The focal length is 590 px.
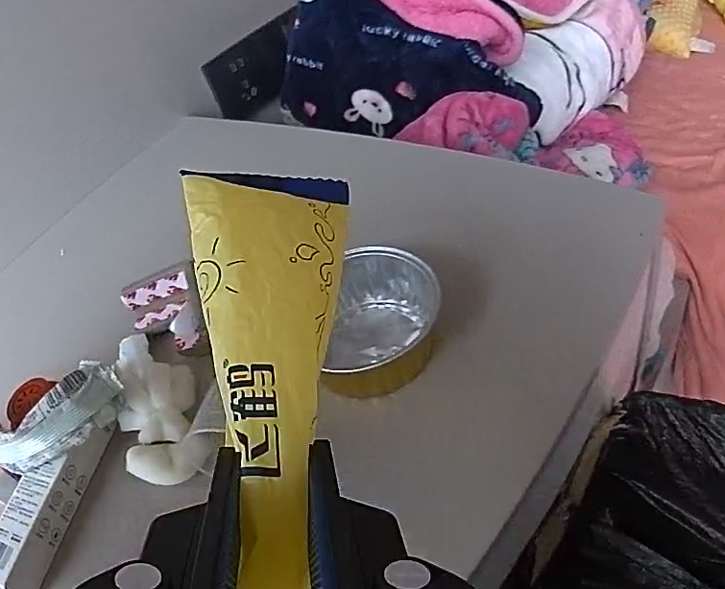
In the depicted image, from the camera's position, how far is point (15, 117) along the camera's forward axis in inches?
18.12

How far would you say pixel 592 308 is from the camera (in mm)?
296

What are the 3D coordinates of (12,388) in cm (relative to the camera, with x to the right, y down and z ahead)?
(-25.0, 6.7, 36.8)

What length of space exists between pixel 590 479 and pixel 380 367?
0.641 feet

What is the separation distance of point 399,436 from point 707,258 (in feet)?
1.935

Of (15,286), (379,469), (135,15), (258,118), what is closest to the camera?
(379,469)

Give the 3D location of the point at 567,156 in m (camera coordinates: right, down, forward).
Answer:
(0.247, -0.162, 0.658)

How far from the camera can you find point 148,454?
27.3 cm

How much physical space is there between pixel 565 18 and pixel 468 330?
0.620m

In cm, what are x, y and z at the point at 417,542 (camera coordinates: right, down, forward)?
(2.5, 10.4, 23.3)

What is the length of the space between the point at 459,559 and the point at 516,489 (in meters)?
0.039

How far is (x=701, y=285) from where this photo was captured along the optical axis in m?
0.669

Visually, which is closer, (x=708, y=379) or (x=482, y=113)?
(x=482, y=113)

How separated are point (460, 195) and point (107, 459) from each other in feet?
0.904

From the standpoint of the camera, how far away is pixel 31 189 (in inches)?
19.52

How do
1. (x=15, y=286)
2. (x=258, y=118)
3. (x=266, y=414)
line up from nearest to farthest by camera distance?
(x=266, y=414), (x=15, y=286), (x=258, y=118)

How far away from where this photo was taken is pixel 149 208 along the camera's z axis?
0.489 metres

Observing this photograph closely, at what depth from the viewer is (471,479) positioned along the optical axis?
0.813 ft

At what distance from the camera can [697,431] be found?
1.076 ft

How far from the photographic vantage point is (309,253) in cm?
12.7

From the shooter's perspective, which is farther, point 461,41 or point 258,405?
point 461,41

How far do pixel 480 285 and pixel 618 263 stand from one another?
0.082 m

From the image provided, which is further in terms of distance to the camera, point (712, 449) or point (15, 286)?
point (15, 286)
